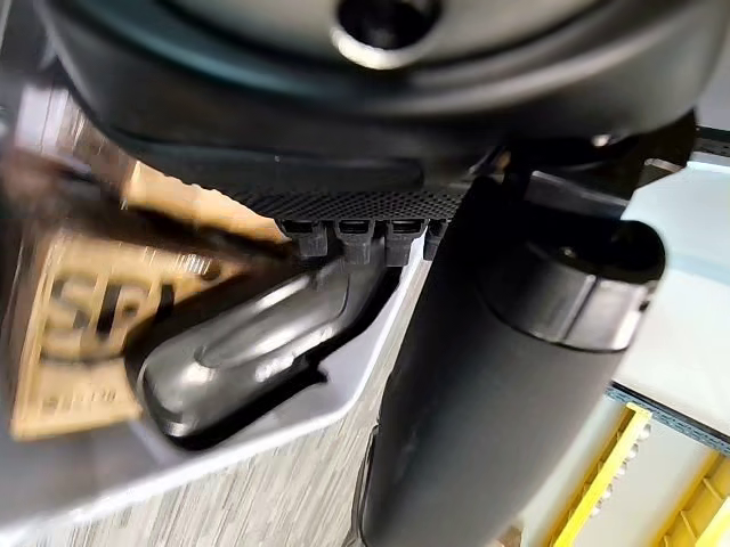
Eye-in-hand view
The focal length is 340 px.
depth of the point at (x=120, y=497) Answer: about 25.8 centimeters
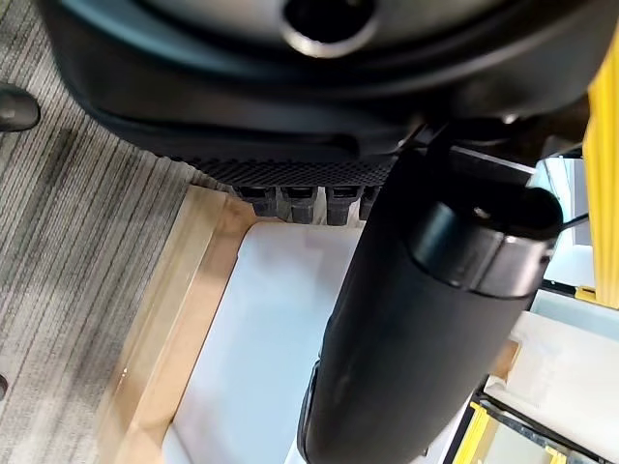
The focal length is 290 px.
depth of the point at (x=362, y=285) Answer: about 8.0 centimeters
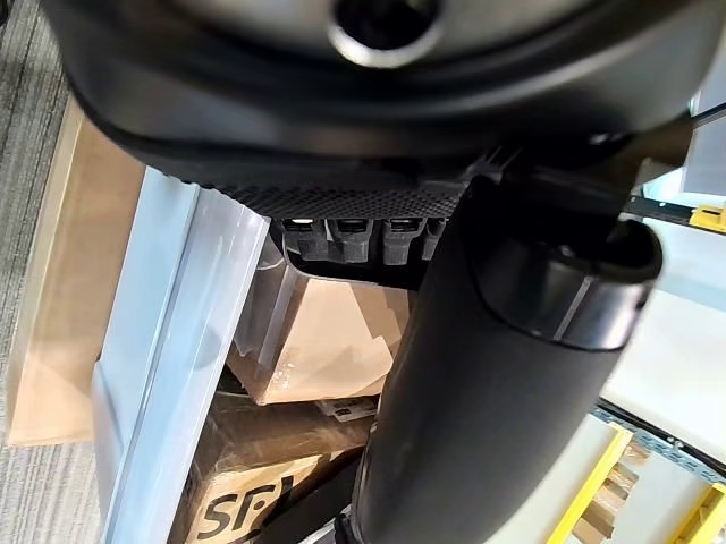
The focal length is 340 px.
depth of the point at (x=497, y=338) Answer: about 6.3 centimeters
